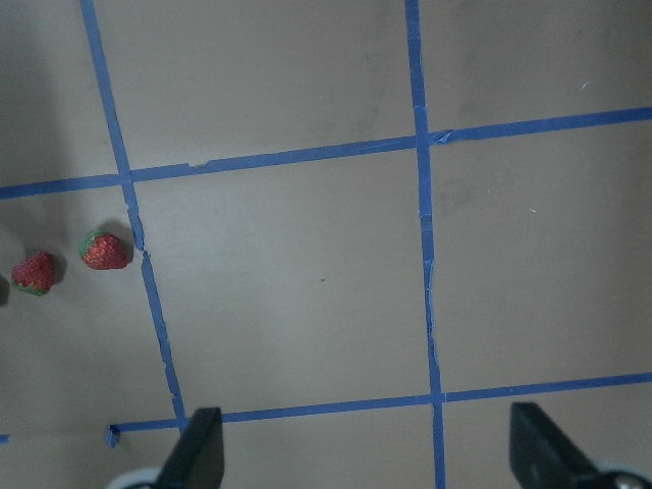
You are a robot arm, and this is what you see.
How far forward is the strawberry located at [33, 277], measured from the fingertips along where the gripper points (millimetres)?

Approx. 222 mm.

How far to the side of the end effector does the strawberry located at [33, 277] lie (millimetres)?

Left: 253 mm.

